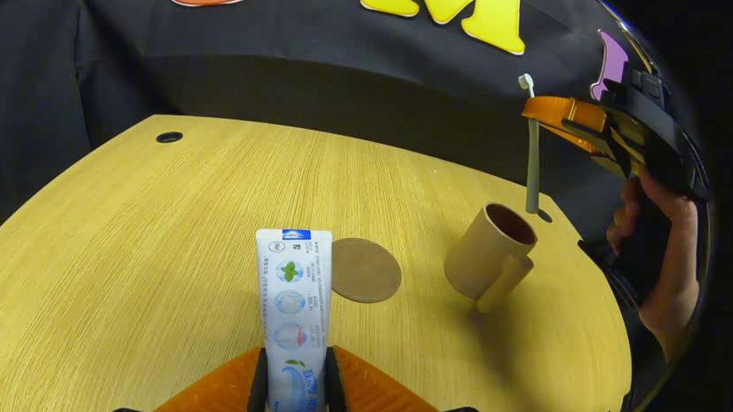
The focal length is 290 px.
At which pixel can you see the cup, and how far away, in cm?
[489,253], 28.1 cm

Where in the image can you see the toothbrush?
(533, 151)

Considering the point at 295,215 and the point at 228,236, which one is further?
the point at 295,215

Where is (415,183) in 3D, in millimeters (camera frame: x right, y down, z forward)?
(93, -49, 534)

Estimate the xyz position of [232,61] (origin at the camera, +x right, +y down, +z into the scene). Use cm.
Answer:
(-24.4, -34.5, 46.2)

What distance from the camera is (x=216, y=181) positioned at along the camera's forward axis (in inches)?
14.85

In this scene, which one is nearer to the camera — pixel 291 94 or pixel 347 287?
pixel 347 287

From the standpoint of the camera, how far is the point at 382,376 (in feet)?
0.35

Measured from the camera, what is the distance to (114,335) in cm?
15.0

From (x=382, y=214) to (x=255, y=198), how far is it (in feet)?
0.61

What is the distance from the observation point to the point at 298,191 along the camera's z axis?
0.41m

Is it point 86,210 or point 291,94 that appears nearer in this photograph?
point 86,210

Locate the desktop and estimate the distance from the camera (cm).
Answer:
[108, 267], 20.3 cm

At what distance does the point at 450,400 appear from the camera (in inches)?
7.88

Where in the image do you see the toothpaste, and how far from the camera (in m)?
(294, 312), 0.121 m

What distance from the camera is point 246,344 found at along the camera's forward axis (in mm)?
198

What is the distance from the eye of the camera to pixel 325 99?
54.7 centimetres

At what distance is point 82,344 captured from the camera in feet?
0.41

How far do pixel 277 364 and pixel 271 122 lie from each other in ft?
1.86

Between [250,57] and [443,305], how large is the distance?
581mm

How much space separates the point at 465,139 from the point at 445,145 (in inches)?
1.99
